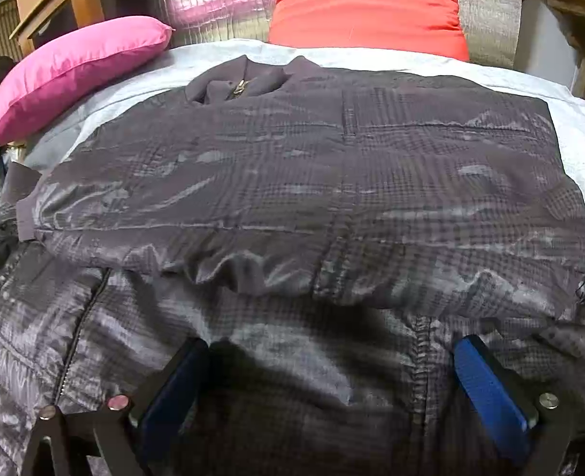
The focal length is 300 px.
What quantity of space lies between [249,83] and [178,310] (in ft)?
0.81

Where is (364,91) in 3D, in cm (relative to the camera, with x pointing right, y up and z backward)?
(5.0, 10.9, -19.5)

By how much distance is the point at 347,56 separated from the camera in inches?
14.68

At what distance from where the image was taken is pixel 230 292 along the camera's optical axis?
0.13m

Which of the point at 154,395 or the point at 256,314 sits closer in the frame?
the point at 154,395

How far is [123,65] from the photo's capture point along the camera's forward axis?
35.2 centimetres

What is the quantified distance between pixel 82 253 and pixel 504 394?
220mm

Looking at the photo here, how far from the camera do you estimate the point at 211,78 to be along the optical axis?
12.60 inches

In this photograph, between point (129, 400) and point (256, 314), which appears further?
point (256, 314)

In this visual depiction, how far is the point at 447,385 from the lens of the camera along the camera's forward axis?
88 mm

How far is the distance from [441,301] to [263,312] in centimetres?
7.1

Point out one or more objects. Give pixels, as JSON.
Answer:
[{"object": "grey jacket", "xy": [315, 181]}]

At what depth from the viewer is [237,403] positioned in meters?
0.10

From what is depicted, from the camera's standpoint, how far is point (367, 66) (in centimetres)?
33.6

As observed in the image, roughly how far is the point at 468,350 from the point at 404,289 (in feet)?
0.11

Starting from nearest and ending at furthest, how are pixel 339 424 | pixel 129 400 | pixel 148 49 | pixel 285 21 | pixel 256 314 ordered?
pixel 129 400 → pixel 339 424 → pixel 256 314 → pixel 148 49 → pixel 285 21

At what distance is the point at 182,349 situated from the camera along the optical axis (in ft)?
0.32

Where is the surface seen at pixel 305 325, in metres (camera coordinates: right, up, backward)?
(0.005, -0.034, -0.112)
